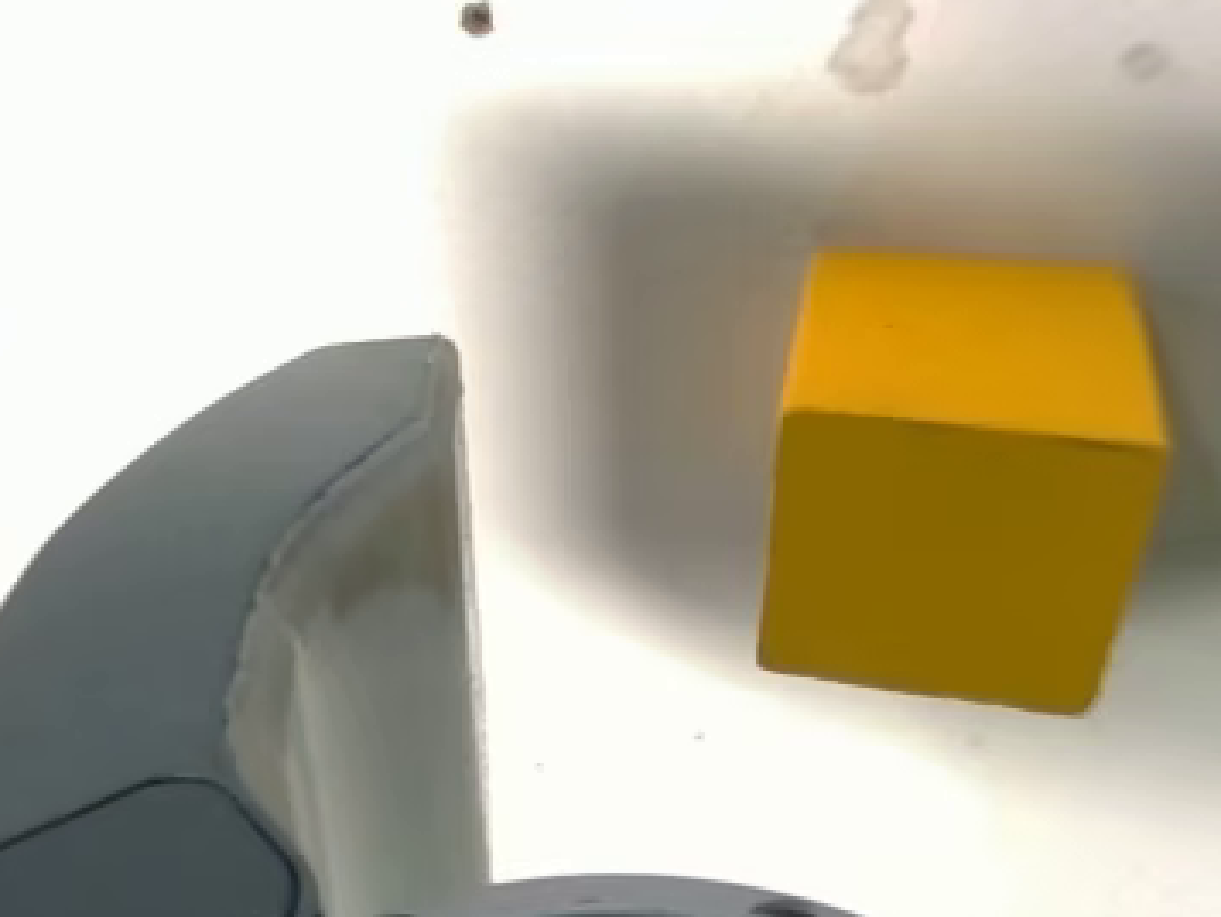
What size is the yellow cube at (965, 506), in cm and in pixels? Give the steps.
True size ≈ 5.5 cm
Endpoints: (946, 693), (992, 261)
Apparent size = √((992 − 946)² + (693 − 261)²) = 434 px
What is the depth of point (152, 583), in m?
0.088
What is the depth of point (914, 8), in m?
0.158
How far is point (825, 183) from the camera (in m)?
0.173
